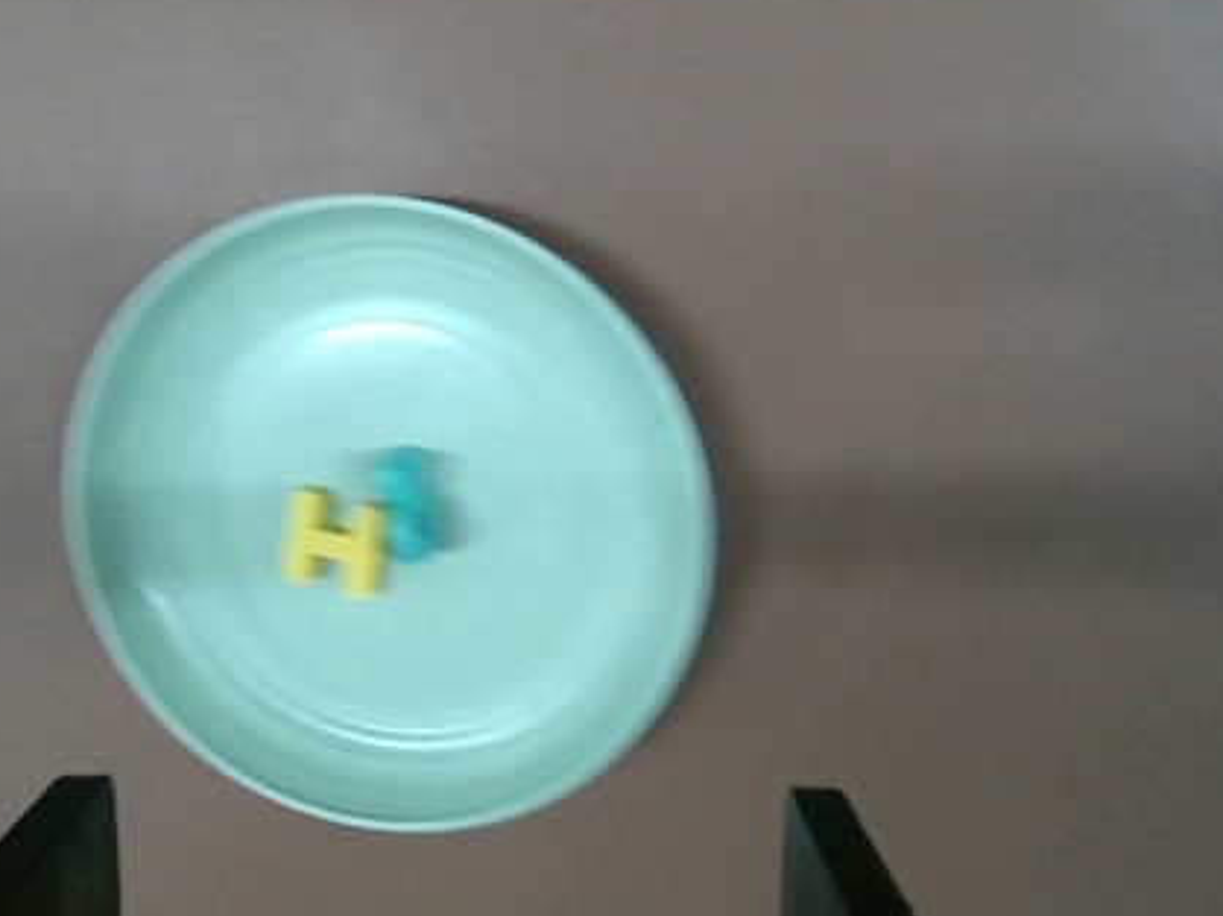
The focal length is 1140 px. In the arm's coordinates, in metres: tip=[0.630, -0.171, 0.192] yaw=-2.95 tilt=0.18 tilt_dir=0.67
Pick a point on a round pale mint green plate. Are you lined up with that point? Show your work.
Round pale mint green plate: at (510, 651)
Spot straight below the gripper: (589, 510)
Offset right in the image: about -0.027 m
Offset up in the image: about -0.048 m
Image right, in the arm's axes = (cos(yaw), sin(yaw)) = (cos(-2.95), sin(-2.95)) = (-0.982, -0.190)
Image up, in the arm's axes = (-sin(yaw), cos(yaw)) = (0.190, -0.982)
Move = offset right * image right + offset up * image up = -0.027 * (-0.982, -0.190) + (-0.048) * (0.190, -0.982) = (0.017, 0.052) m
Target = tip + move = (0.630, -0.171) + (0.017, 0.052) = (0.647, -0.119) m
Length of the move = sqrt(0.017^2 + 0.052^2) = 0.055 m
Lined up (within 0.02 m)? 0.055 >= 0.02, so no
